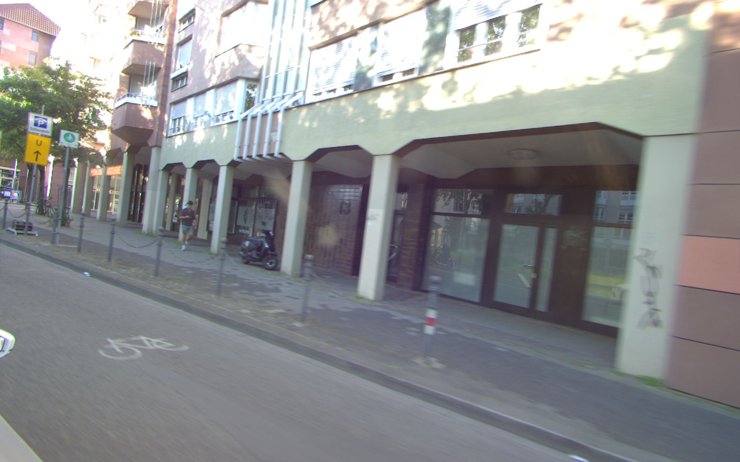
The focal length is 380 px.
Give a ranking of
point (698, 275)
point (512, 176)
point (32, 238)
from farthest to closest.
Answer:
1. point (32, 238)
2. point (512, 176)
3. point (698, 275)

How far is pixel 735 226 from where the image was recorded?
14.5 ft

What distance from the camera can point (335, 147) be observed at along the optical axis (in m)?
9.54

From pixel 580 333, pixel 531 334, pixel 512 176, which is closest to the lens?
pixel 531 334

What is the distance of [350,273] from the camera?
486 inches

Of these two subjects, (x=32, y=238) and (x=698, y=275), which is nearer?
(x=698, y=275)

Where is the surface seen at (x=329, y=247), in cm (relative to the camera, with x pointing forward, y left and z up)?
(1315, 145, -20)

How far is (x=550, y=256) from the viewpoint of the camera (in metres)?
8.52

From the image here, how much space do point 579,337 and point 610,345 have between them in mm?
508

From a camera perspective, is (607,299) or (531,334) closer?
(531,334)

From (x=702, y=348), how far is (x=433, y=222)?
6806 millimetres

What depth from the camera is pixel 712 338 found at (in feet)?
14.7

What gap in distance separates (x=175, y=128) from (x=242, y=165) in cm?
712

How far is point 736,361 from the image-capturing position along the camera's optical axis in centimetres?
433

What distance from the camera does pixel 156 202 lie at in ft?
60.3

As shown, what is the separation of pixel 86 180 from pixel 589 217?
110 feet

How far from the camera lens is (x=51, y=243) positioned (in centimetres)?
1132

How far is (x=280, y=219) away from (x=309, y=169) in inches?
212

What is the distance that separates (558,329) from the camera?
25.0 ft

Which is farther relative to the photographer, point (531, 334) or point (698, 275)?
point (531, 334)

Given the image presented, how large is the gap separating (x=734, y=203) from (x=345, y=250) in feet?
31.7

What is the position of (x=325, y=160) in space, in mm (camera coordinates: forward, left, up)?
(10573, 1292, 2155)

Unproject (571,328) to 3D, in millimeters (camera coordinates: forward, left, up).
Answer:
(7859, -4132, -1741)
